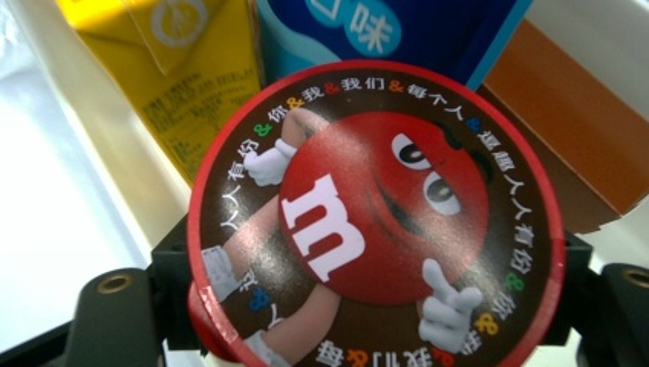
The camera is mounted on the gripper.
Seen from the camera, the brown-orange box near (567,129) lies at a depth of 13.4 cm.
In this image, the depth of the red cartoon lid near (375,222) is roughly 5.0 cm.
The blue pouch near (398,29) has a depth from the camera of 7.7 cm.
The nearer to the camera, of pixel (94,81) and the yellow carton near (182,77), is the yellow carton near (182,77).
Along the camera's viewing axis, pixel (547,98) is 13.9 cm out.
